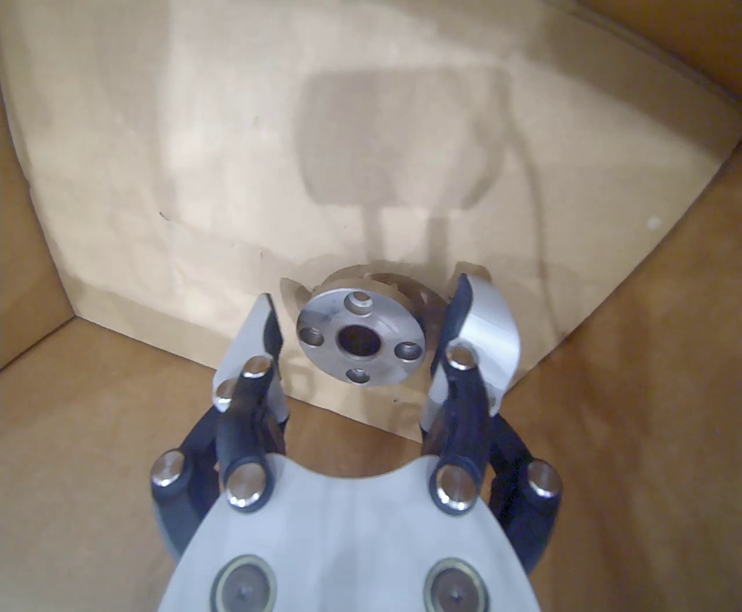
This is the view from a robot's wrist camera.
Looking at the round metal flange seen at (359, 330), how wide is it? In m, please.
~0.052 m.

